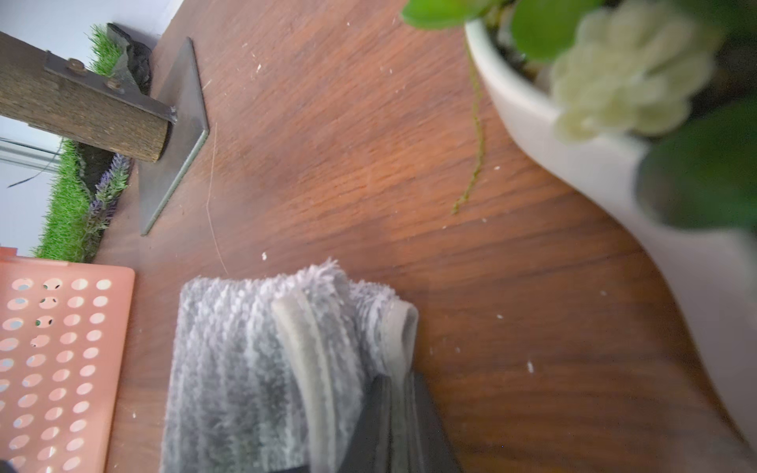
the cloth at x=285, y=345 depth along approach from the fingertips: 0.006 m
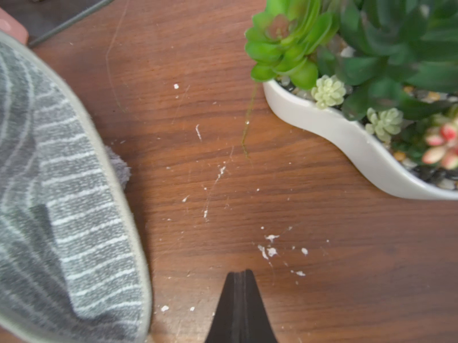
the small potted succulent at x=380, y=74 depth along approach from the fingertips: 0.039 m
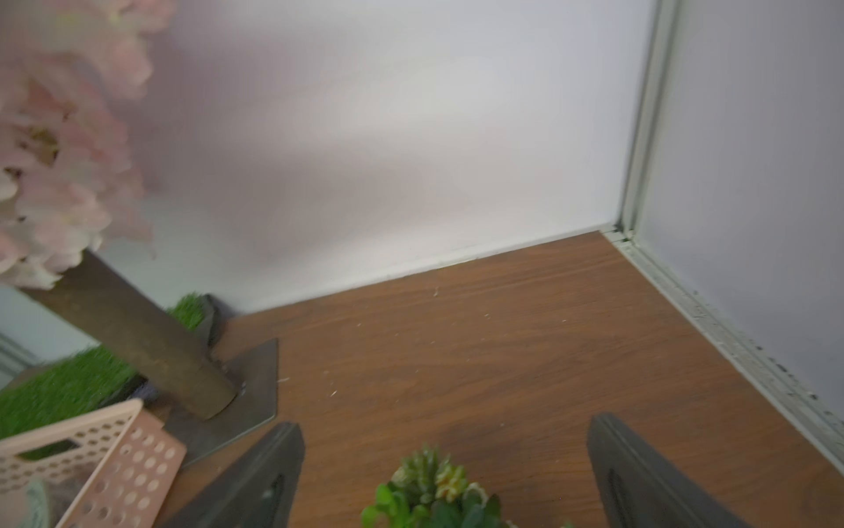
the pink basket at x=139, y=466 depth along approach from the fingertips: 0.120 m
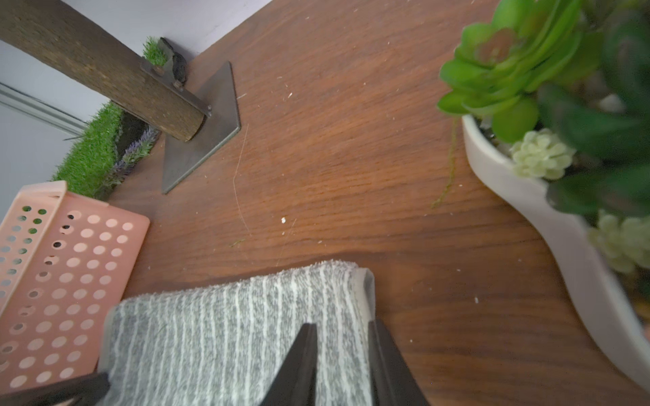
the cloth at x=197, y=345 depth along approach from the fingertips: 0.049 m
